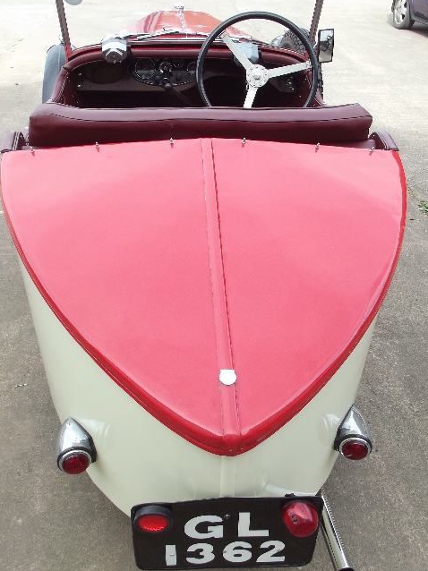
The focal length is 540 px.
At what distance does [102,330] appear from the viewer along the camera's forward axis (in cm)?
140

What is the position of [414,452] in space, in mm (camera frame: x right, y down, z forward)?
(827, 690, 2238)

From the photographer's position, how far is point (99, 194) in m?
1.69

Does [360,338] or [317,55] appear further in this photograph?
[317,55]

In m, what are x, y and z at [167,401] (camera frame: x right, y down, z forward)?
(-0.11, 0.28, 1.28)

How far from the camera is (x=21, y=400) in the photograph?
2.41m

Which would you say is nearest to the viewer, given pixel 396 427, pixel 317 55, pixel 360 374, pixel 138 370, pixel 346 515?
pixel 138 370

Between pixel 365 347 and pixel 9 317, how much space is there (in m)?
2.03

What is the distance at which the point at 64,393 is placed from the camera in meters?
1.57

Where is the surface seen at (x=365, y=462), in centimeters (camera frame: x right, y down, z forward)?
(61, 71, 219)

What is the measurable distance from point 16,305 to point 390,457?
206cm

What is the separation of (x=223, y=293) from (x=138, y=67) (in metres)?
2.34

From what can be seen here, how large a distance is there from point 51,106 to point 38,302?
784mm

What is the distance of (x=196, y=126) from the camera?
1.92m

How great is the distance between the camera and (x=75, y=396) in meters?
1.49

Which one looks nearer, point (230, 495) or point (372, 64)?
point (230, 495)

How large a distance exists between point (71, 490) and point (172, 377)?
1001 millimetres

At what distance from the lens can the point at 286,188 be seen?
5.74 ft

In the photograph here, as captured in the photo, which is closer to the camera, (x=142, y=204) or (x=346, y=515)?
(x=142, y=204)

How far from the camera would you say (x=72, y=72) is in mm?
3147

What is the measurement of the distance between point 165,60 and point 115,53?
1.15ft

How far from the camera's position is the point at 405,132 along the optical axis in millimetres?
5288

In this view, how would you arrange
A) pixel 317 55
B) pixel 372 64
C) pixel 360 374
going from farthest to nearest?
1. pixel 372 64
2. pixel 317 55
3. pixel 360 374
